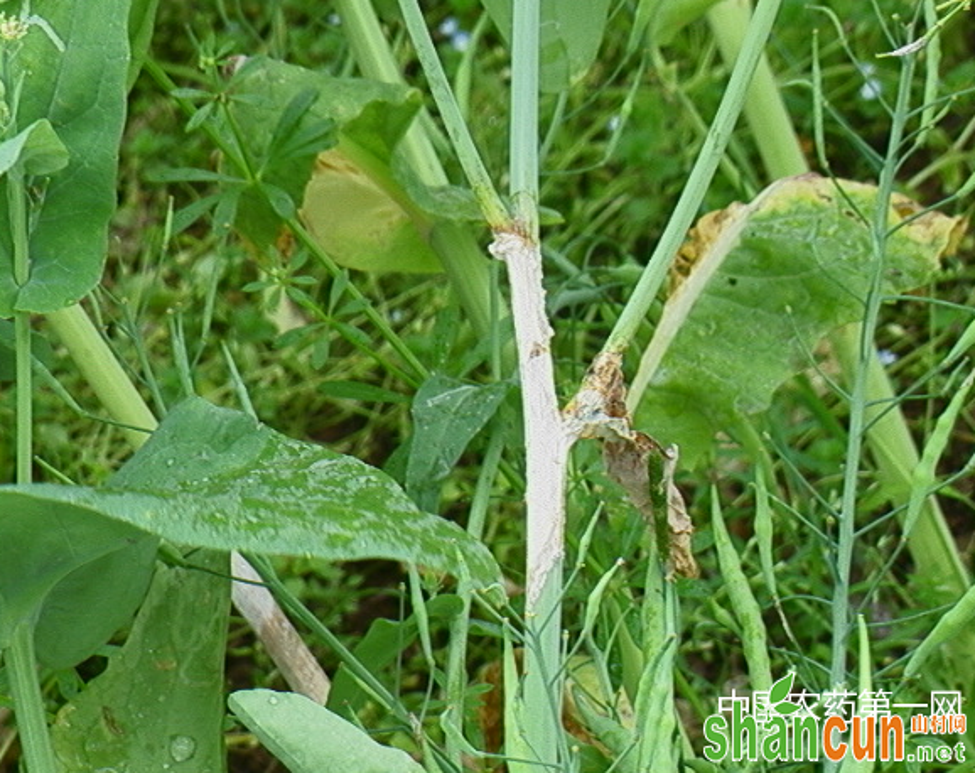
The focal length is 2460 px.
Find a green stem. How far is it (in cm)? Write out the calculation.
Pixel: (861, 390)
Edges: (835, 684), (911, 56)
Size in the image = √((911 − 835)² + (684 − 56)²) = 633 px
True size ≈ 17.7 cm
Distance from the camera = focal length × true size / size in the image = 2460 × 17.7 / 633 = 68.8 cm
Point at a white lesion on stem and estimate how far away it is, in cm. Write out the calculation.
Pixel: (537, 407)
Edges: (517, 228), (533, 610)
Size in the image = √((533 − 517)² + (610 − 228)²) = 382 px
True size ≈ 10.0 cm
Distance from the camera = focal length × true size / size in the image = 2460 × 10.0 / 382 = 64.4 cm
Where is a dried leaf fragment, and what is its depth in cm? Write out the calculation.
Pixel: (635, 459)
Edges: (587, 373), (695, 576)
Size in the image = √((695 − 587)² + (576 − 373)²) = 230 px
True size ≈ 6.1 cm
Distance from the camera = focal length × true size / size in the image = 2460 × 6.1 / 230 = 65.2 cm
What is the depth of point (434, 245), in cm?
85.8
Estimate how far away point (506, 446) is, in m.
0.79
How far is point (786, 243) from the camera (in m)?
0.88
